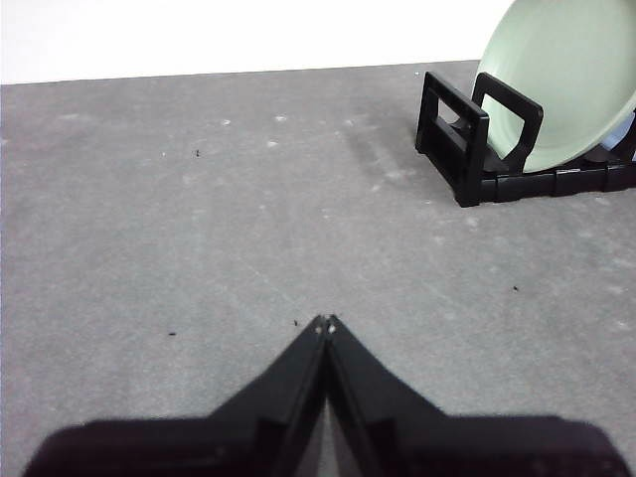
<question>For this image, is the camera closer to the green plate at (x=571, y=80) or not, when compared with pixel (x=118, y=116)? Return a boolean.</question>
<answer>True</answer>
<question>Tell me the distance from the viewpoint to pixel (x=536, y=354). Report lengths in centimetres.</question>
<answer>About 25.3 centimetres.</answer>
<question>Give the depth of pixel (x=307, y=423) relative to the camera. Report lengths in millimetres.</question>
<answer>About 97 millimetres.</answer>
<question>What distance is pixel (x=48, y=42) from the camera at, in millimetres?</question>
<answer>About 615 millimetres.</answer>
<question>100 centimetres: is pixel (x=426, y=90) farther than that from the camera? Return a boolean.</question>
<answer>False</answer>
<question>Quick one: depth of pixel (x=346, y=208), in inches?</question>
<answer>About 14.8 inches.</answer>
